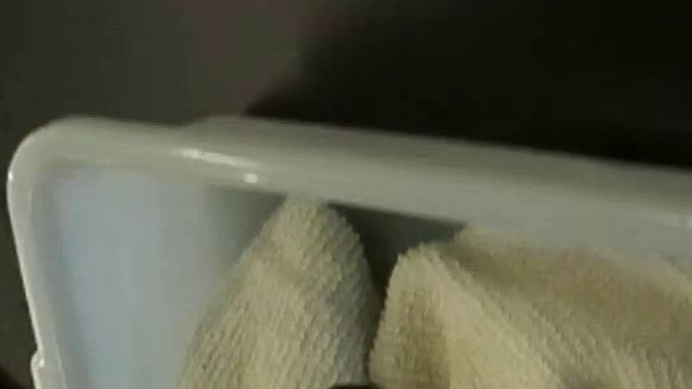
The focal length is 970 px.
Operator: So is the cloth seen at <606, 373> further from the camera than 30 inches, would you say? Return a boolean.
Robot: False
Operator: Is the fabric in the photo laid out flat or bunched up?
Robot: Bunched up
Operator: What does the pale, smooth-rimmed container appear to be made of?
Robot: The container appears to be made of plastic.
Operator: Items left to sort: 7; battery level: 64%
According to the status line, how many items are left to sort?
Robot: There are 7 items left to sort.
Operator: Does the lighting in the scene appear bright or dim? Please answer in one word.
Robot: Dim
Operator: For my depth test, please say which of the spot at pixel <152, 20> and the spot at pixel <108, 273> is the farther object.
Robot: The spot at pixel <152, 20>, it's more distant.
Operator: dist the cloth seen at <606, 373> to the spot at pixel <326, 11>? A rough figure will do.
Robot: About 7 inches.
